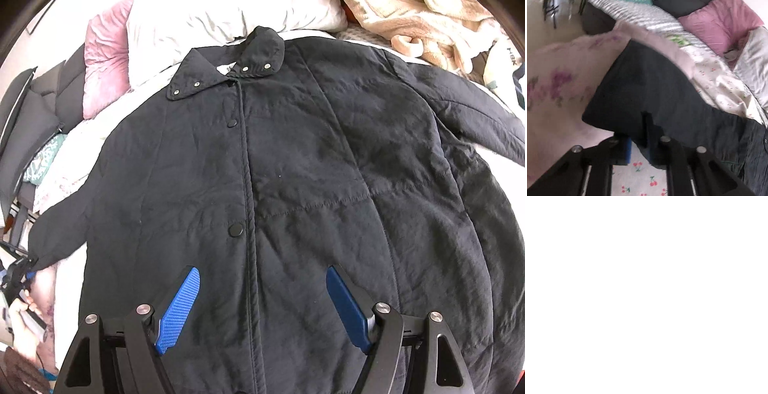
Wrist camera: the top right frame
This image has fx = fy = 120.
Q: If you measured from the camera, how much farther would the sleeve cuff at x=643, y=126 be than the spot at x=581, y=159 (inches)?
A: 1.9 inches
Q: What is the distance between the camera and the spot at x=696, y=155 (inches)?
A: 2.6 inches
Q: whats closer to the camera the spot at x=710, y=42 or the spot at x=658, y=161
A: the spot at x=658, y=161
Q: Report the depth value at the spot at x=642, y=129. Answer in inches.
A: 4.1 inches
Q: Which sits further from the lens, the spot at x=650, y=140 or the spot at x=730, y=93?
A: the spot at x=730, y=93
